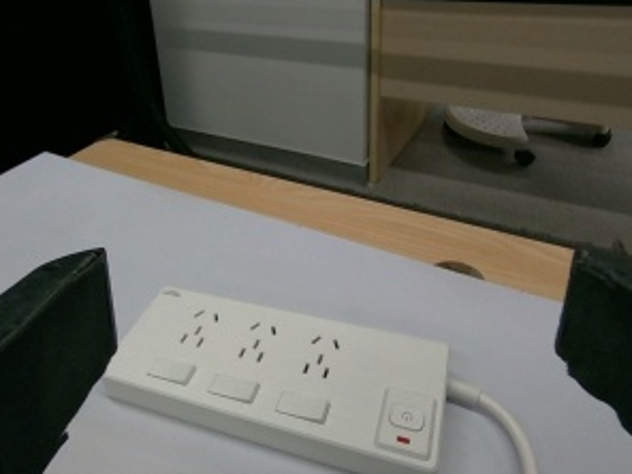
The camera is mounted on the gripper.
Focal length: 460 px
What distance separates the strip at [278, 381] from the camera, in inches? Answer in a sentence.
From where the picture was taken, the strip at [278, 381] is about 11.0 inches away.
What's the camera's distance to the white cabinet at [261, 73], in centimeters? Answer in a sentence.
The depth of the white cabinet at [261, 73] is 159.7 centimeters.
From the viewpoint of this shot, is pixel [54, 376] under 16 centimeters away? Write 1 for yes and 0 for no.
1
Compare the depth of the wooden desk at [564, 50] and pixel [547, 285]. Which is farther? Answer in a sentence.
Between the wooden desk at [564, 50] and pixel [547, 285], the more distant from the lens is the wooden desk at [564, 50].
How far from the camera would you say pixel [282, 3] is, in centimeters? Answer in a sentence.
Relative to the camera, pixel [282, 3] sits at a depth of 142.9 centimeters.
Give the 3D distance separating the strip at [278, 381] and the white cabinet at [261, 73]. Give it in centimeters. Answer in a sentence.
The vector from the strip at [278, 381] to the white cabinet at [261, 73] has a length of 148.1 centimeters.
